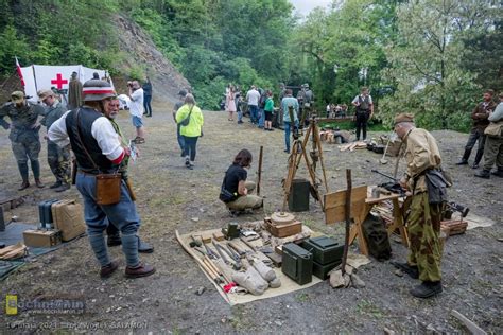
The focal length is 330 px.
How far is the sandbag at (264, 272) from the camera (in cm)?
392.6
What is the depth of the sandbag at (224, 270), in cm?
422.3
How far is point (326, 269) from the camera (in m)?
4.059
